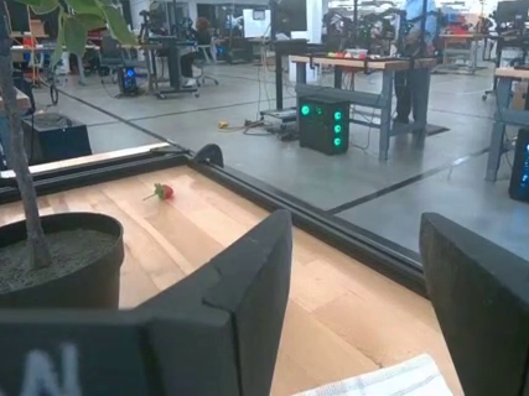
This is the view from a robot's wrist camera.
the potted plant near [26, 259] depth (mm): 321
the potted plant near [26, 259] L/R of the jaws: left
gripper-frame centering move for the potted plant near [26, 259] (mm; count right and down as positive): -248, 123
